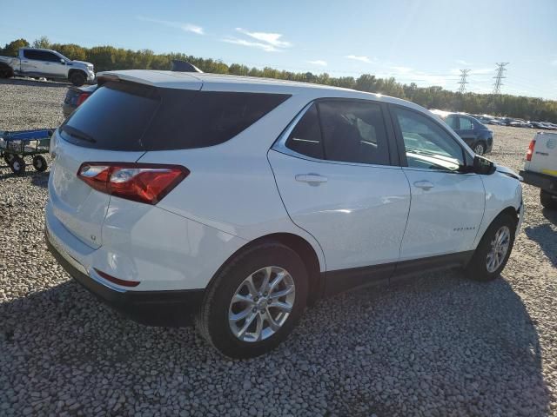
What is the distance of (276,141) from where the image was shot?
275cm

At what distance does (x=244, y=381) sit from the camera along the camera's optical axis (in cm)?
270

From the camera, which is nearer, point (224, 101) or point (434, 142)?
point (224, 101)

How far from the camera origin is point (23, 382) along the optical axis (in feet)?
8.09

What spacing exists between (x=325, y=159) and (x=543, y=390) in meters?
2.17

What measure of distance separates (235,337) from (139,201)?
1076mm

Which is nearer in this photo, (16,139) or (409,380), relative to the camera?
(409,380)

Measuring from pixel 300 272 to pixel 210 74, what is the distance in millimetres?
1576

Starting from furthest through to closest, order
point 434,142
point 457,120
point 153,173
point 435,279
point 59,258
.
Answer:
point 457,120, point 435,279, point 434,142, point 59,258, point 153,173

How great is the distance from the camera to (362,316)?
363 cm

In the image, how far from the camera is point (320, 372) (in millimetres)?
2873

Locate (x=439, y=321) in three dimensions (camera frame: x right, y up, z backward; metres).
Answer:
(1.37, -0.96, -3.72)

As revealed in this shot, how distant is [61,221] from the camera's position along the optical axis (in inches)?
108

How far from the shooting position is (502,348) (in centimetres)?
341

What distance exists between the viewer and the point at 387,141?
3430 mm

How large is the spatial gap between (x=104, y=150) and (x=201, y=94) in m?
0.64

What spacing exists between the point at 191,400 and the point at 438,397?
1537mm

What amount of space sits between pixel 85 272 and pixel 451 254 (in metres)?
3.15

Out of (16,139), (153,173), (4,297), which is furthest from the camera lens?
(16,139)

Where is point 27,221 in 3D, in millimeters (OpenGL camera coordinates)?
(-2784, -140, -4852)

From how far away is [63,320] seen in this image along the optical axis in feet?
10.2

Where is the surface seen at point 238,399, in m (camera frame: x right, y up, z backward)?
(-0.24, -1.11, -2.55)

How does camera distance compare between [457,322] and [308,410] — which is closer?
[308,410]
